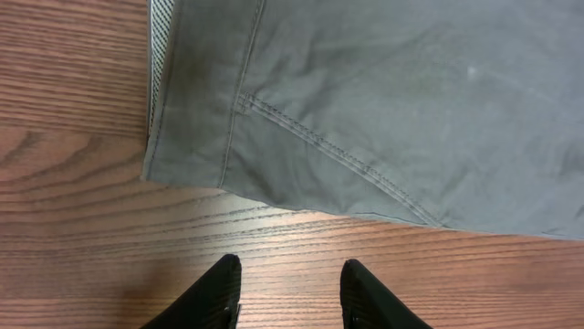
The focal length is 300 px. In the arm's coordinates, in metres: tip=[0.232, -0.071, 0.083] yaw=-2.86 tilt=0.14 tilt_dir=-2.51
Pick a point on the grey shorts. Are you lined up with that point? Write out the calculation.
Grey shorts: pixel (388, 110)
Spot straight below the gripper: (271, 163)
Offset right in the picture ≈ 0.069 m
Offset up in the picture ≈ 0.030 m
Picture right, in the arm's axes = (cos(yaw), sin(yaw)) = (cos(-2.86), sin(-2.86)) = (-0.961, -0.278)
Picture up, in the arm's axes = (-sin(yaw), cos(yaw)) = (0.278, -0.961)
Move = offset right · picture right + offset up · picture up = 0.069 · (-0.961, -0.278) + 0.030 · (0.278, -0.961) = (-0.058, -0.048) m
Target = tip + move = (0.232, -0.071) + (-0.058, -0.048) = (0.174, -0.119) m
Distance to move = √((-0.058)² + (-0.048)²) = 0.075 m
Lined up (within 0.02 m)? 0.075 ≥ 0.02, so no
